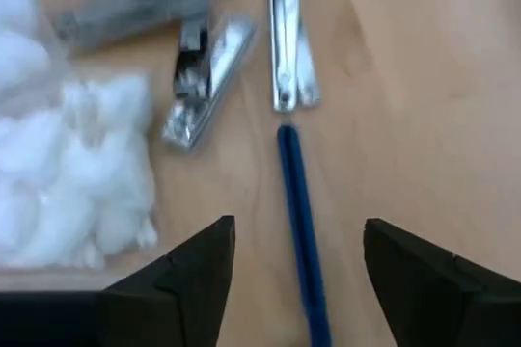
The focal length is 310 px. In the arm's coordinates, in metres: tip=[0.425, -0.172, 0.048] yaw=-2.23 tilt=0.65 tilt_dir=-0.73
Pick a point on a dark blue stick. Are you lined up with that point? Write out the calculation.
Dark blue stick: pixel (300, 226)
Where the gripper would land if lowered straight down: (285, 238)
Offset right in the image ≈ 0.006 m
Offset up in the image ≈ 0.005 m
Image right, in the arm's axes = (cos(yaw), sin(yaw)) = (cos(-2.23), sin(-2.23)) = (-0.612, -0.790)
Image up, in the arm's axes = (-sin(yaw), cos(yaw)) = (0.790, -0.612)
Move = offset right * image right + offset up * image up = 0.006 * (-0.612, -0.790) + 0.005 * (0.790, -0.612) = (0.000, -0.008) m
Target = tip + move = (0.425, -0.172) + (0.000, -0.008) = (0.425, -0.180) m
Distance to move = sqrt(0.000^2 + (-0.008)^2) = 0.008 m
Lined up (within 0.02 m)? 0.008 < 0.02, so yes
